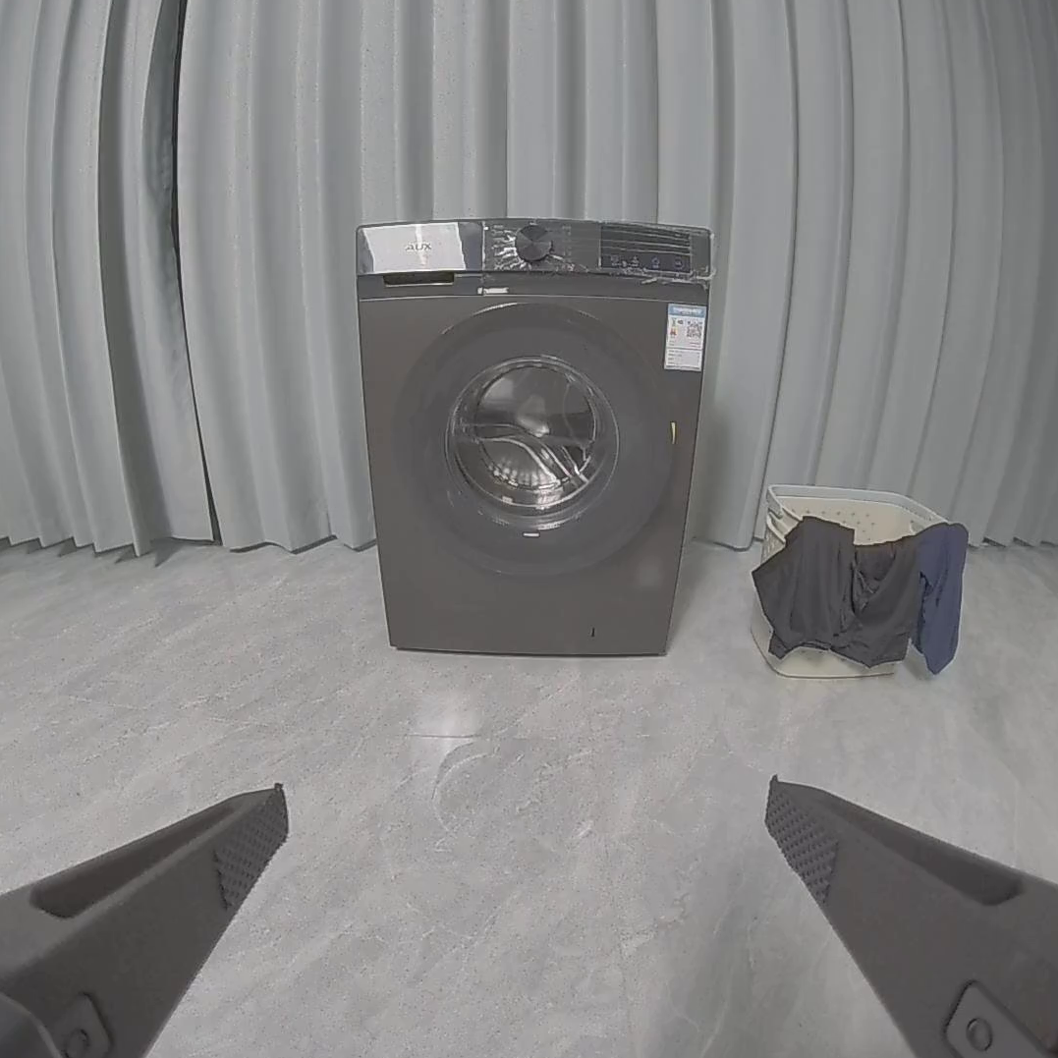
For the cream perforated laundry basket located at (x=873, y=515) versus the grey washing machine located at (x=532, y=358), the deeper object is the cream perforated laundry basket.
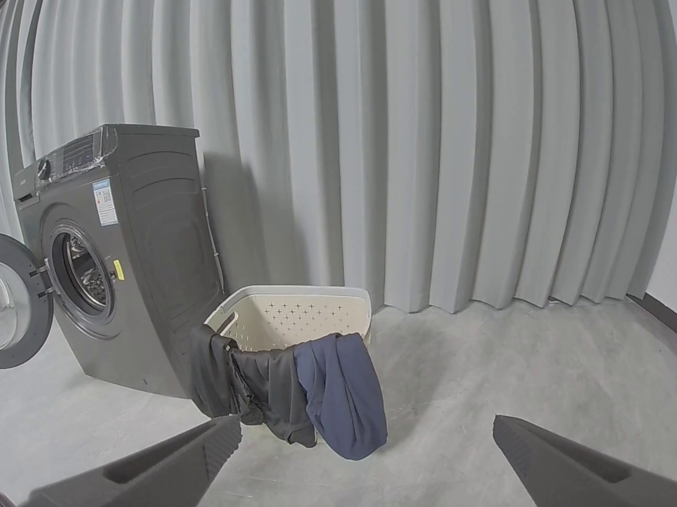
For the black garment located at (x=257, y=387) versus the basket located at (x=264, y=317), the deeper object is the basket.
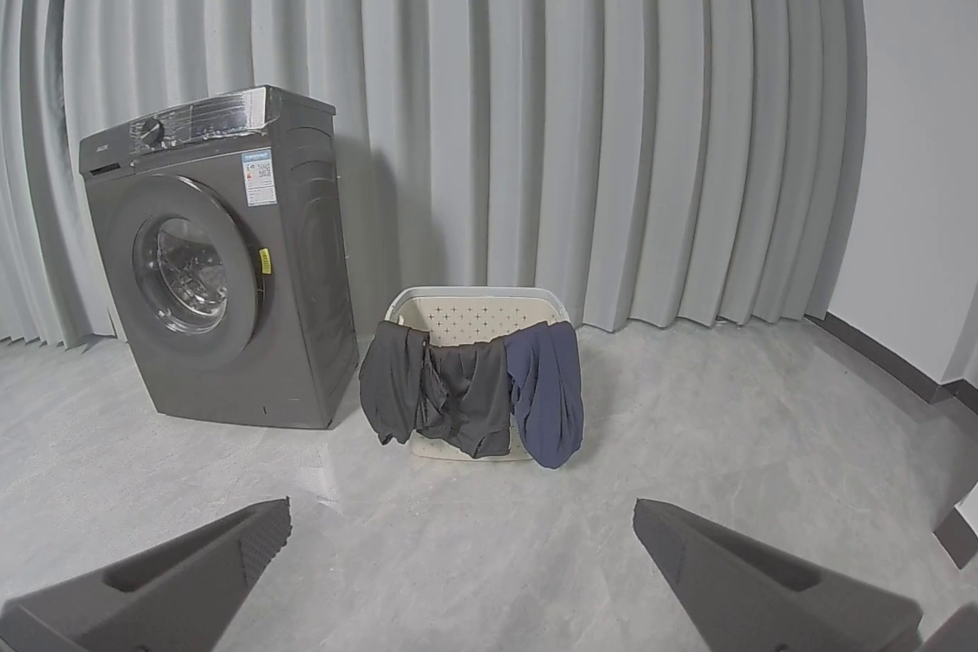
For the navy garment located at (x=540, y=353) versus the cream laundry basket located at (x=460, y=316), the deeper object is the cream laundry basket.
